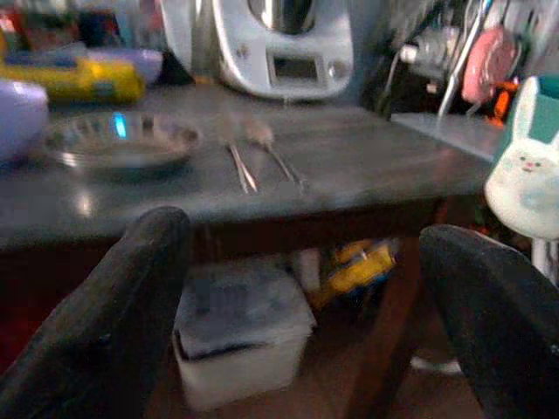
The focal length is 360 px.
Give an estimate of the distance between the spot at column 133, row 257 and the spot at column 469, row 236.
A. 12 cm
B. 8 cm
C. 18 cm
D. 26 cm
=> B
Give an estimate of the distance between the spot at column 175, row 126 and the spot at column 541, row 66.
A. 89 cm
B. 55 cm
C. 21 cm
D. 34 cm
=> A
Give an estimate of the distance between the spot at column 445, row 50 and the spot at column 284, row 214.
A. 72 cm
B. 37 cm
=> A
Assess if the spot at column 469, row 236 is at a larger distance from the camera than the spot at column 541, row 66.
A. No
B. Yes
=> A
